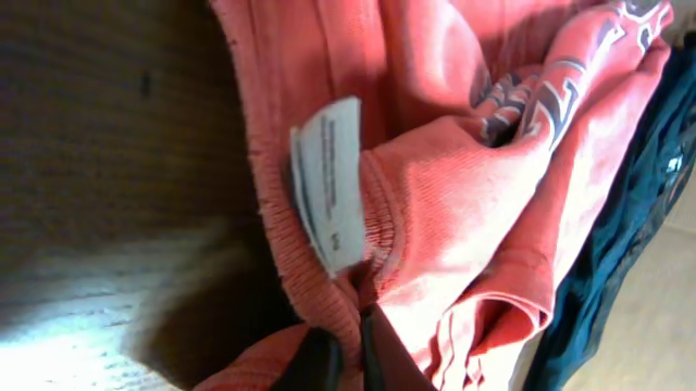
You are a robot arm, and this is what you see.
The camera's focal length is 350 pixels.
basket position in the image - not in this picture
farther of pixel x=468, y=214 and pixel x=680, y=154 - pixel x=680, y=154
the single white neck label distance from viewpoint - 8 centimetres
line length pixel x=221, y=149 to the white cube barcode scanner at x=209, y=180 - not in view
